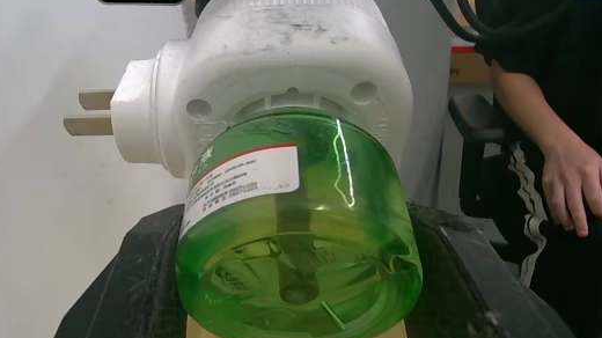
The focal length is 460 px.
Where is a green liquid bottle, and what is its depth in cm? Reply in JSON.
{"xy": [300, 259], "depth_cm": 7.1}
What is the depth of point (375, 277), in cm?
7.3
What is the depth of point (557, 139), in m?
0.82
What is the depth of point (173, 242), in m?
0.08
